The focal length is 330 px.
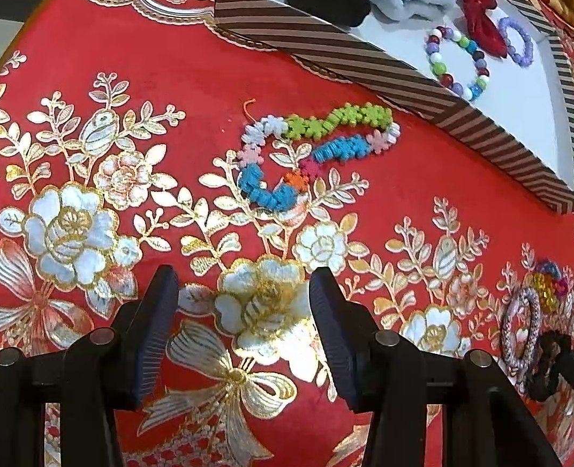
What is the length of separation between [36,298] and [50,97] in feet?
0.351

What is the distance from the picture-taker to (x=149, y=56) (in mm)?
151

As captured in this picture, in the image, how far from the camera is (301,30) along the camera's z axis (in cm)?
14.9

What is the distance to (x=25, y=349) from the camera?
0.396 feet

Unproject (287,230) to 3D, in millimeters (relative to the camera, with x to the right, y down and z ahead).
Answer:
(0, -2, 162)

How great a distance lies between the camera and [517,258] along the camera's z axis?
20.8 centimetres

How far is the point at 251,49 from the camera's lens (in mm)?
167

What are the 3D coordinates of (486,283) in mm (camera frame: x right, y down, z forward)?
(138, 37, 196)

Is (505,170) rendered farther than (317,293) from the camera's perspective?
Yes

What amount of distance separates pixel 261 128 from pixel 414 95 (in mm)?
95

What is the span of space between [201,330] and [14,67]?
0.176 metres

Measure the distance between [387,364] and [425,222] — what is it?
0.128 m

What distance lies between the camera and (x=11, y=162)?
0.405 feet

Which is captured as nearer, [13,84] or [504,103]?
[13,84]

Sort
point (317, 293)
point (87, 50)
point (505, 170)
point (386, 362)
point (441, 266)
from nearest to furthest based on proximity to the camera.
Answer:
1. point (386, 362)
2. point (317, 293)
3. point (87, 50)
4. point (441, 266)
5. point (505, 170)

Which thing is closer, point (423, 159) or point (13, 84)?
point (13, 84)

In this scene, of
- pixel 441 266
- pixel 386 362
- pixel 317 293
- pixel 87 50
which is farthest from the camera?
pixel 441 266

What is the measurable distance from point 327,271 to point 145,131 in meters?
0.110

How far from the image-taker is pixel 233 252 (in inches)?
6.07

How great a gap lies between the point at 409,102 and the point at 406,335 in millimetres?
135

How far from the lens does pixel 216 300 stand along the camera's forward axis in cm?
15.0

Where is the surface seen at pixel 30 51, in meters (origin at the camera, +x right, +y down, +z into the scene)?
(-0.142, -0.100, 0.122)

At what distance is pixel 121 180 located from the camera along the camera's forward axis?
14.3cm
